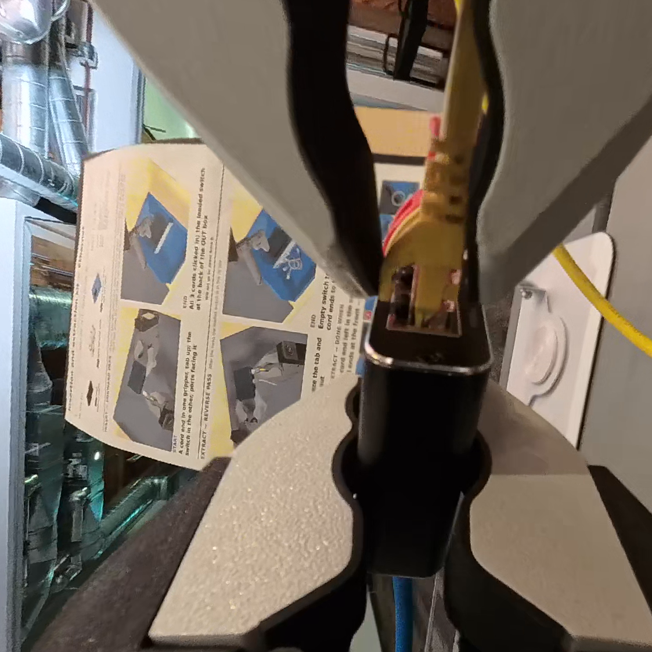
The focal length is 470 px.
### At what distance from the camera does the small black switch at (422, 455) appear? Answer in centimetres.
Approx. 8.1 centimetres.

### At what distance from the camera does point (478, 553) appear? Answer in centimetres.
Approx. 6.5 centimetres.

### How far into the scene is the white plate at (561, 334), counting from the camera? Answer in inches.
Approx. 16.7 inches.

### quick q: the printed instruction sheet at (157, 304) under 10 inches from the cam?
No.

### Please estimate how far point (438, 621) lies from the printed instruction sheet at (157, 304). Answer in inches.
Approx. 121.7 inches.

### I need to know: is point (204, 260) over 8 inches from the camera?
Yes.

